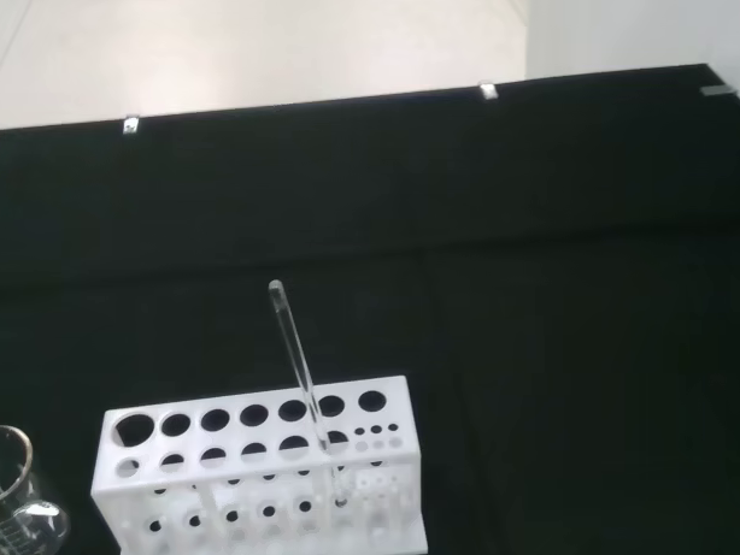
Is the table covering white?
No, it's black.
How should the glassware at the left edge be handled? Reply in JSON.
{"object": "clear glassware", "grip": "gentle but secure, around the body", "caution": "fragile; avoid squeezing hard or knocking it"}
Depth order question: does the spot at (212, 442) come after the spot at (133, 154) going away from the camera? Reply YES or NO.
NO
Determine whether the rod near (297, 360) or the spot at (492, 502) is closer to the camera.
the rod near (297, 360)
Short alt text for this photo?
White test tube rack and glassware on a black surface
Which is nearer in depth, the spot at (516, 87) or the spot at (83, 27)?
the spot at (516, 87)
